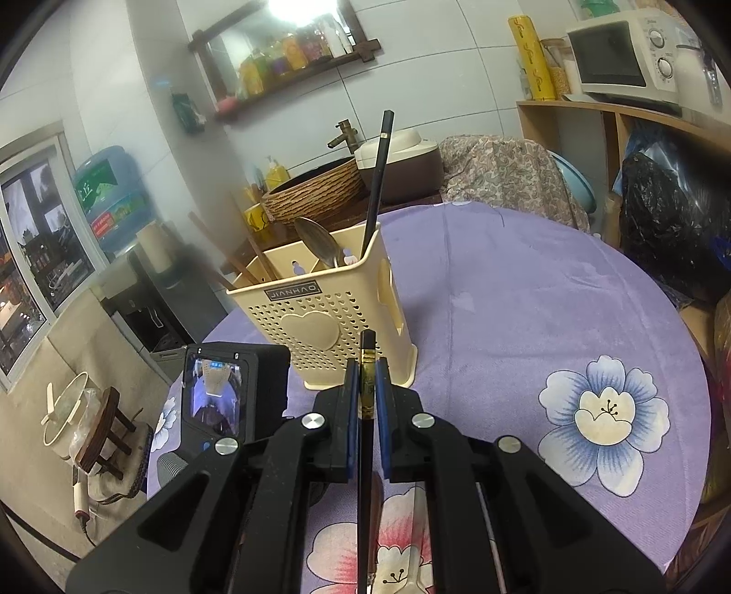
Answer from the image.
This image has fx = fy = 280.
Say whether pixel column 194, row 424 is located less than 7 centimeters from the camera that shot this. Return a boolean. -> False
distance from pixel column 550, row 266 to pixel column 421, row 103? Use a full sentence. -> Pixel column 421, row 103 lies at a distance from pixel column 550, row 266 of about 97.0 centimeters.
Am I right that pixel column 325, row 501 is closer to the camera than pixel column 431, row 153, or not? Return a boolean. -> True
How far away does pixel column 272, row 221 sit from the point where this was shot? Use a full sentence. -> Pixel column 272, row 221 sits 115.5 centimeters from the camera.
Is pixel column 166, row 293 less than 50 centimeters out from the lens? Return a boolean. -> False
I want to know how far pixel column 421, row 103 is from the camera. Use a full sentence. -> The depth of pixel column 421, row 103 is 94.3 centimeters.
